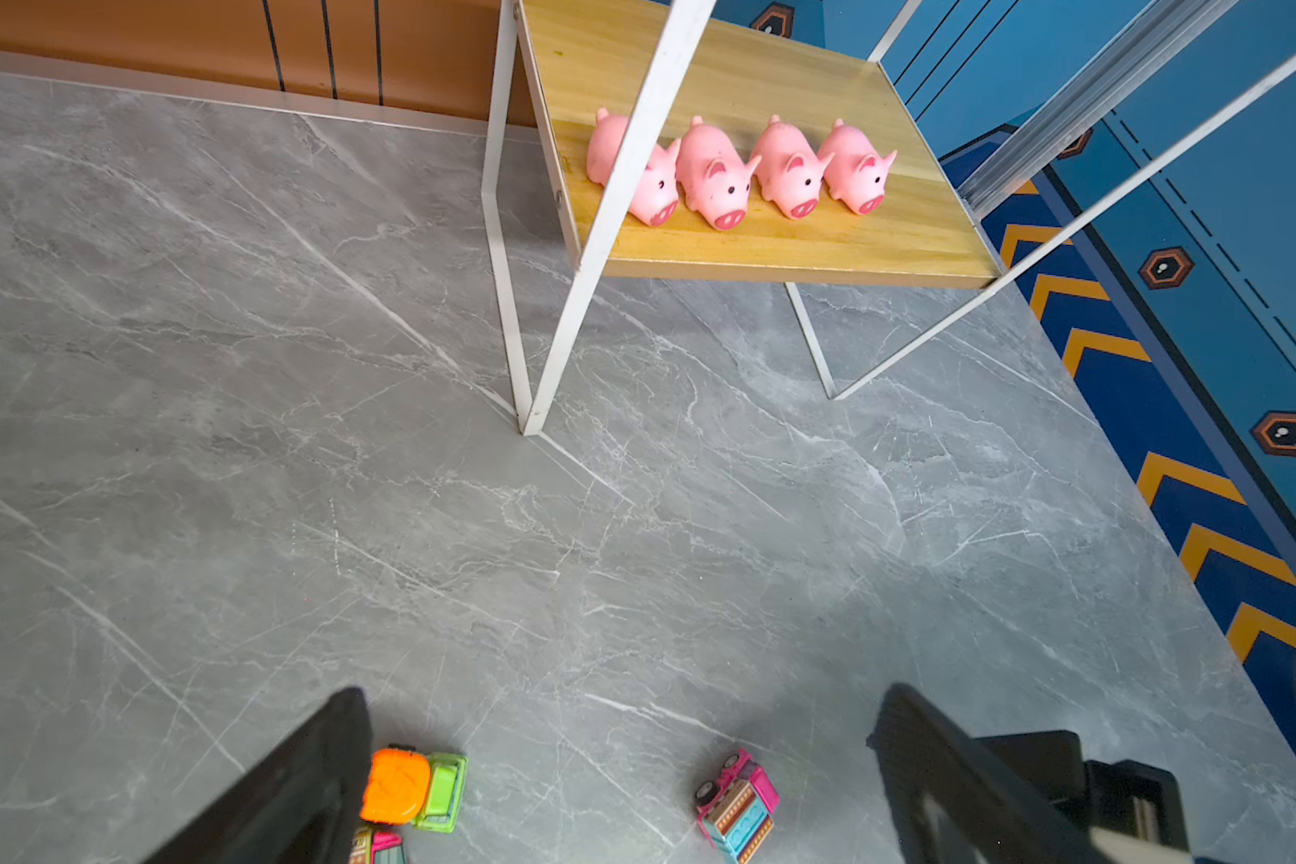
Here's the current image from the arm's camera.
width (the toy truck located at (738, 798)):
4.3 cm
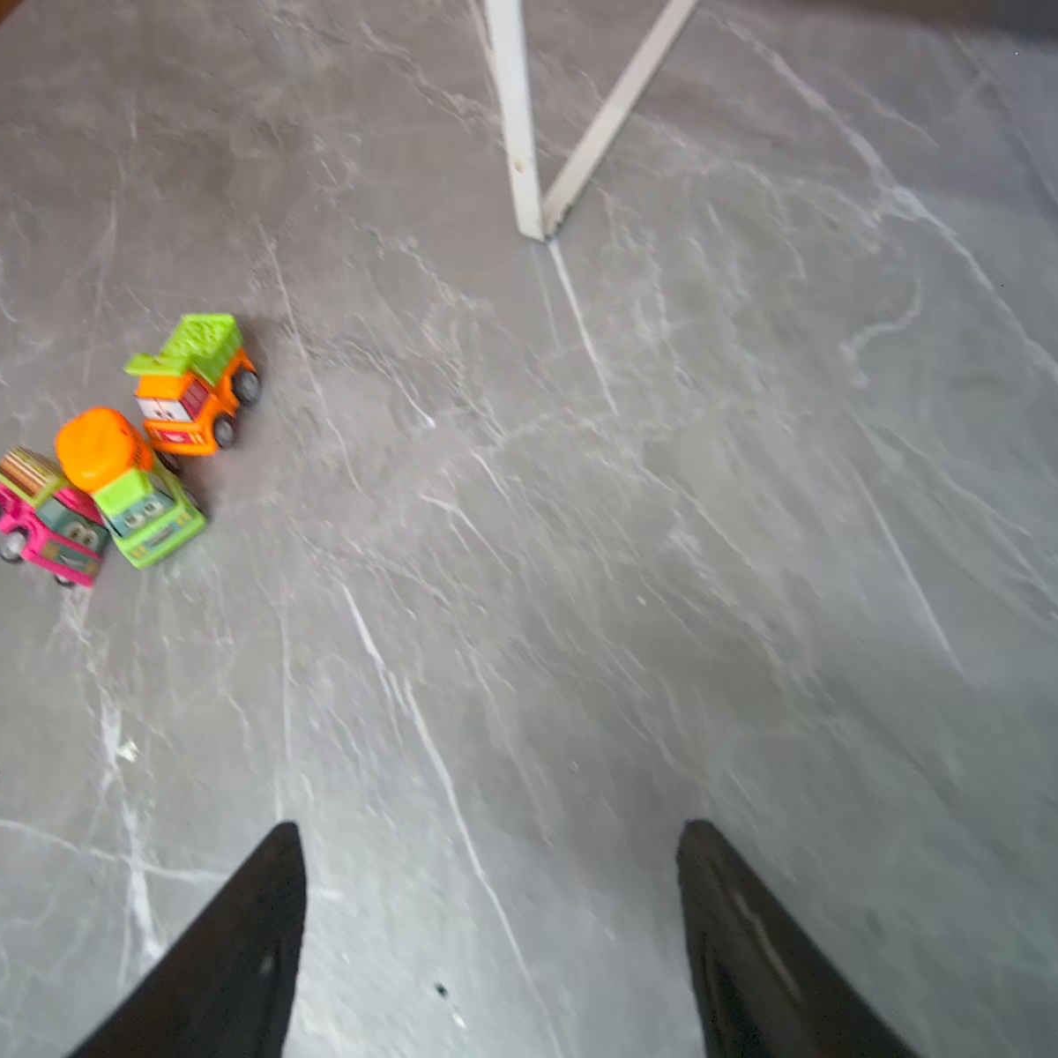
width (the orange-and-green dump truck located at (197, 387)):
4.4 cm
